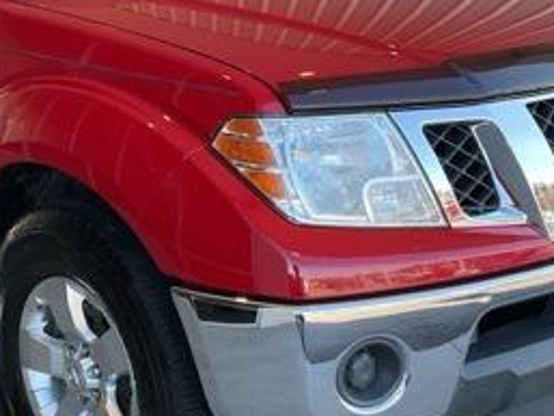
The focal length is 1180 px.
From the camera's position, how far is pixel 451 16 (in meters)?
2.73

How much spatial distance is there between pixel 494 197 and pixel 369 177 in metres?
0.26

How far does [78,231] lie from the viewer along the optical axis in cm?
251

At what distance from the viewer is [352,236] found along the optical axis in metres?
2.21

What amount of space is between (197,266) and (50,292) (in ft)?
1.84

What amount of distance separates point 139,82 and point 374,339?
2.33ft

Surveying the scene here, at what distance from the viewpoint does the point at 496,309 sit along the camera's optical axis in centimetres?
230

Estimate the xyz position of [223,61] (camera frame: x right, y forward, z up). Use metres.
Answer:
(-0.11, 2.33, 0.29)

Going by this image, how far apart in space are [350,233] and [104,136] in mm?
559

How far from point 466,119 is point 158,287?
2.27 ft

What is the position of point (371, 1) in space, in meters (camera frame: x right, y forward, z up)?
(0.23, 2.86, 0.50)

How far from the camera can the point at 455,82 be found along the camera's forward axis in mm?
2326

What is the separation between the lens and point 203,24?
8.47 ft

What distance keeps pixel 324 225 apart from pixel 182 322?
346 millimetres

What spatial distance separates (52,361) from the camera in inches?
107

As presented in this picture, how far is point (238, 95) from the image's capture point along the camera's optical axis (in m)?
2.22

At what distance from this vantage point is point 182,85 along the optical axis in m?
2.32

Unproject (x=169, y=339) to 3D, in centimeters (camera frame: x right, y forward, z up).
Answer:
(-21, 234, -26)
